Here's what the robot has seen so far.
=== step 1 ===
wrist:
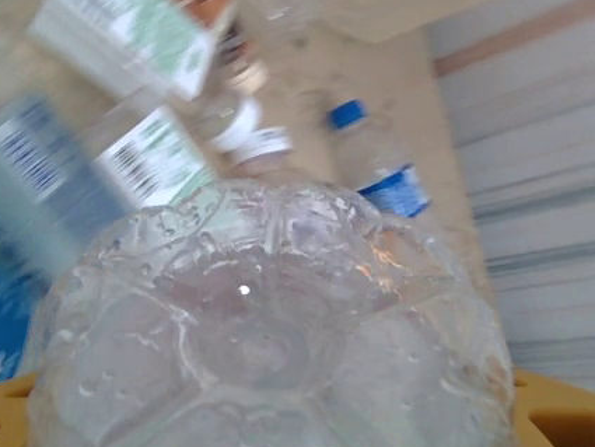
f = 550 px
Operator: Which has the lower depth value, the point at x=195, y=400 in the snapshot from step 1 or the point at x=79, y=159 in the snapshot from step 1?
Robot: Of the point at x=195, y=400 in the snapshot from step 1 and the point at x=79, y=159 in the snapshot from step 1, the shallower in depth is the point at x=195, y=400 in the snapshot from step 1.
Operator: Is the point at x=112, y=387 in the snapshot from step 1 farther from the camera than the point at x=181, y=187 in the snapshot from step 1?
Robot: no
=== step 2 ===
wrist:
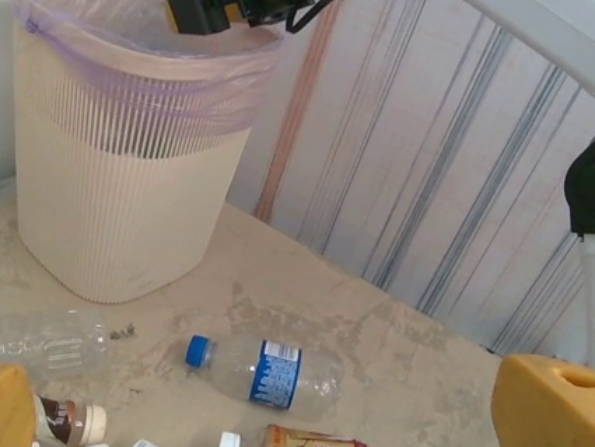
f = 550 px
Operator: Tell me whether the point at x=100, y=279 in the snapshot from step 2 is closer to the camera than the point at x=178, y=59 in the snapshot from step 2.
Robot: no
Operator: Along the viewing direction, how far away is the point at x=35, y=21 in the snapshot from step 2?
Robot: In camera coordinates, the point at x=35, y=21 in the snapshot from step 2 has a depth of 45 cm.
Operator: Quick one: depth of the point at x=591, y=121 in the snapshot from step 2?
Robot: The z-distance from the camera to the point at x=591, y=121 in the snapshot from step 2 is 67 cm.
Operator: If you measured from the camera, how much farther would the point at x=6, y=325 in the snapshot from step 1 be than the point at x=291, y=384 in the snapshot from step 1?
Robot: The range offset of the point at x=6, y=325 in the snapshot from step 1 beyond the point at x=291, y=384 in the snapshot from step 1 is 12 cm.
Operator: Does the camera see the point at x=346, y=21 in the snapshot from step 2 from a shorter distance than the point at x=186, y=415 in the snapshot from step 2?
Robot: no
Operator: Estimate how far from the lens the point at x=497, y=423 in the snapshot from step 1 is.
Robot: The camera depth at the point at x=497, y=423 in the snapshot from step 1 is 7 cm.
